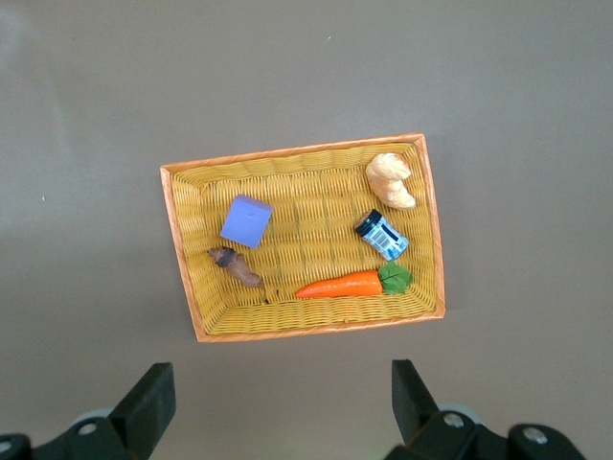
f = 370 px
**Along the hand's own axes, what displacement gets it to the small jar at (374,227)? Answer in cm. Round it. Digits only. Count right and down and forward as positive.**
(+11, -2, +41)

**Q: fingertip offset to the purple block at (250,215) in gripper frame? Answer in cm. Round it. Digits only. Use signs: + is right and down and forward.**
(-7, -4, +39)

